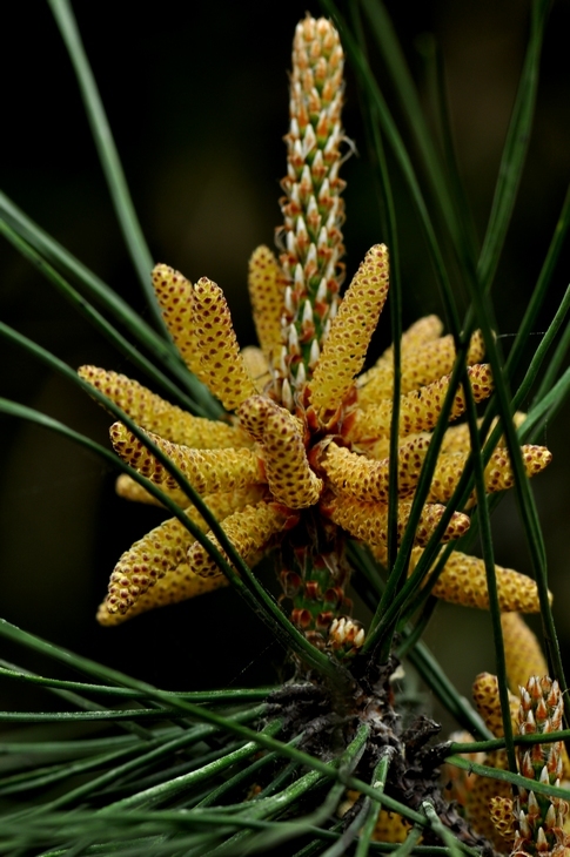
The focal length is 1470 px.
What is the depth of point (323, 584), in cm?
19.1
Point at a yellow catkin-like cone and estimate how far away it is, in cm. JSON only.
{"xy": [350, 332], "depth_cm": 17.9}
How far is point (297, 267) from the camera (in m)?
0.194
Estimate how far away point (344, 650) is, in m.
0.182
